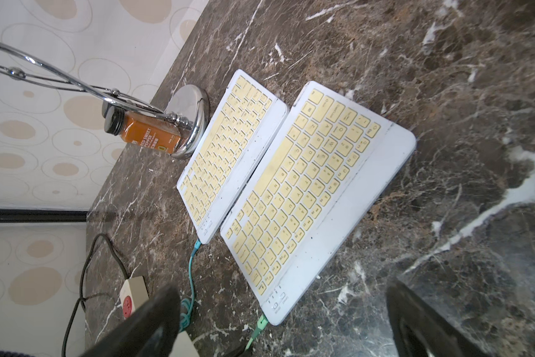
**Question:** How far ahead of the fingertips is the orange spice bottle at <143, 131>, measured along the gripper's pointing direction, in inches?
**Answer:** approx. 11.0 inches

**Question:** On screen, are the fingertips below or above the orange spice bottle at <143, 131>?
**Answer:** below

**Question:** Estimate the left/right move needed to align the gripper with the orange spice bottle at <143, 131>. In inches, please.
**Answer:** left 9.4 inches

